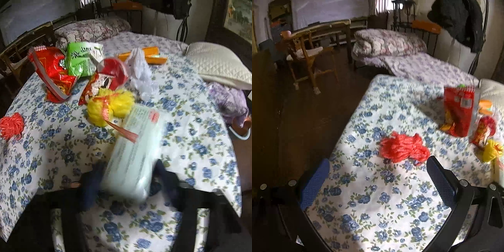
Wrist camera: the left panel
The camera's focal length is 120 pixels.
gripper opening for the pale translucent plastic package at [135, 153] (m): 0.04
more distant: the red-lidded cup at [114, 73] or the orange box at [148, 56]: orange box
